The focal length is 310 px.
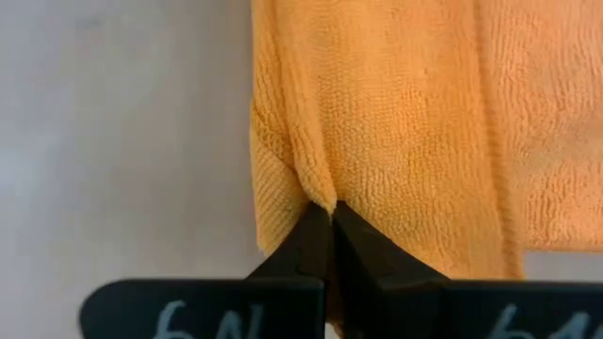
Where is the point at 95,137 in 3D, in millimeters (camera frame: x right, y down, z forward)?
(-76, -12, 111)

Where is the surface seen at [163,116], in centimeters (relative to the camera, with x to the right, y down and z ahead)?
(-5.1, -2.0, 11.2)

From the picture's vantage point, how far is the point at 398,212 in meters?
0.114

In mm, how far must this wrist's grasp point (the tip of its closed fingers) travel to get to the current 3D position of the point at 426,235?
37

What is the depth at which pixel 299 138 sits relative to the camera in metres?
0.107

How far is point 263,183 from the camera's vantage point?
0.108 meters

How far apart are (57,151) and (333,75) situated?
0.345 feet

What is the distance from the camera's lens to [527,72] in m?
0.116

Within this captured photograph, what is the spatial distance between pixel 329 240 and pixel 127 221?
0.079 m

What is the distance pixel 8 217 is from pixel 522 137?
196 millimetres

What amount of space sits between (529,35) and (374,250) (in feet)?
0.357

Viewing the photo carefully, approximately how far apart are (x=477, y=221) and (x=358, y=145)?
5.5 cm

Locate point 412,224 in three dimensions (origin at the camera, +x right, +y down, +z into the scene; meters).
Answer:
(0.040, 0.020, 0.115)

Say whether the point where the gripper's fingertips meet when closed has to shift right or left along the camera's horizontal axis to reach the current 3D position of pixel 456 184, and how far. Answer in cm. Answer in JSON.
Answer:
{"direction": "right", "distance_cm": 4.7}

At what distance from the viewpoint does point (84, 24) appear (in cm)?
10.8

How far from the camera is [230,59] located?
0.363ft

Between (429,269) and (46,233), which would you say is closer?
(429,269)

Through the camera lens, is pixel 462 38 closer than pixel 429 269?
No

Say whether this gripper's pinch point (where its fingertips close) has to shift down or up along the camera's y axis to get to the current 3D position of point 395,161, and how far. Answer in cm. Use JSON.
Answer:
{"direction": "up", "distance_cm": 2.2}

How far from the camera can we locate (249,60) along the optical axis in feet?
0.363

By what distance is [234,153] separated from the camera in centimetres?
11.3

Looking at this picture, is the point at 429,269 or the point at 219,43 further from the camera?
the point at 219,43

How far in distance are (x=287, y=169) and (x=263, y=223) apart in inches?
0.83

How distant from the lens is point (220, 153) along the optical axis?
0.113m

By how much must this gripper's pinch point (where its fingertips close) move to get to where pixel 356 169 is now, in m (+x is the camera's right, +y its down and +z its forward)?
(0.009, -0.019, 0.003)
